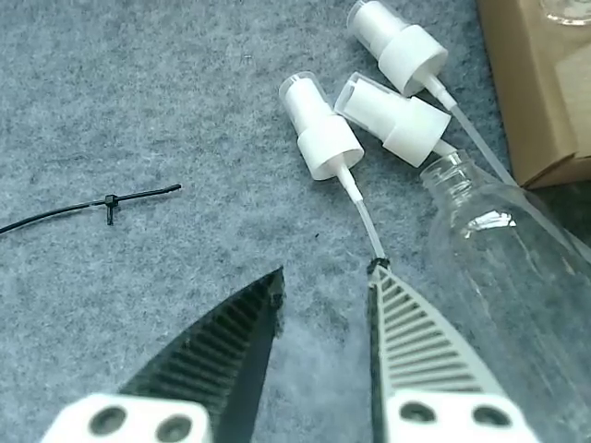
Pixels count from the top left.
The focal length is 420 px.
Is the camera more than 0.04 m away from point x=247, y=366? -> Yep.
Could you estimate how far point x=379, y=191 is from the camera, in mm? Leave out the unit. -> 175
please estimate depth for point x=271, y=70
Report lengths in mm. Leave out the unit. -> 193
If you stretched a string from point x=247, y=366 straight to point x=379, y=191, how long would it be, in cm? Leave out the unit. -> 10.2
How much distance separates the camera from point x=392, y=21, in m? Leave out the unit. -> 0.167
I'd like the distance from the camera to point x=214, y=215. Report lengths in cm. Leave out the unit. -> 18.7
